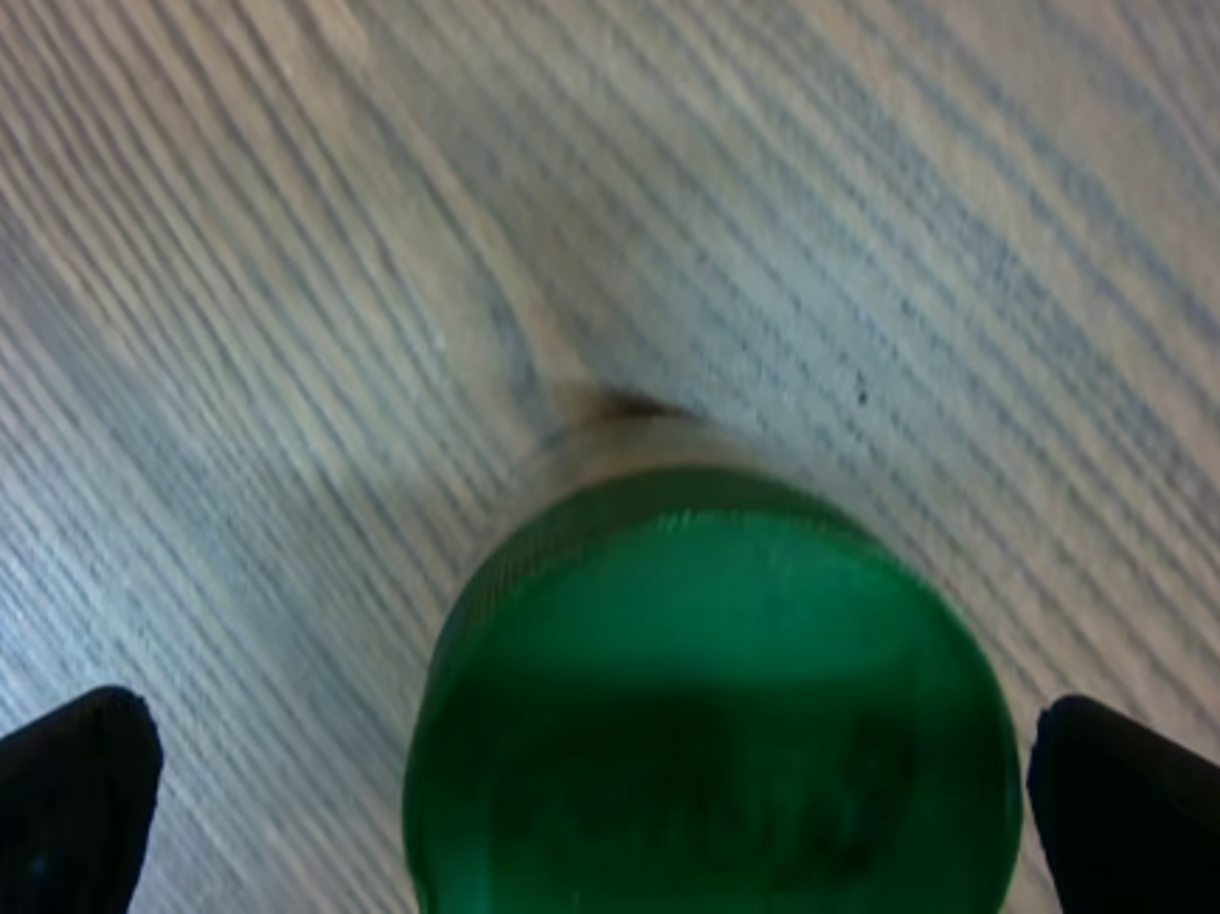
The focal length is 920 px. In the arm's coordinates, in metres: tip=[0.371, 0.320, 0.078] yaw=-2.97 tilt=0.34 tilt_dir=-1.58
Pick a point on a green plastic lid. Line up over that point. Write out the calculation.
Green plastic lid: at (715, 729)
Where the gripper would land: (597, 738)
Gap right in the picture ≈ 0.012 m
Gap up in the picture ≈ 0.002 m
Picture right, in the arm's axes = (cos(yaw), sin(yaw)) = (cos(-2.97), sin(-2.97)) = (-0.985, -0.171)
Picture up, in the arm's axes = (-sin(yaw), cos(yaw)) = (0.171, -0.985)
Move = gap right · picture right + gap up · picture up = 0.012 · (-0.985, -0.171) + 0.002 · (0.171, -0.985) = (-0.011, -0.004) m
Goal = tip + move = (0.371, 0.320) + (-0.011, -0.004) = (0.360, 0.316) m
Distance to move = √((-0.011)² + (-0.004)²) = 0.012 m
Already lined up (within 0.02 m)? 0.012 < 0.02, so yes
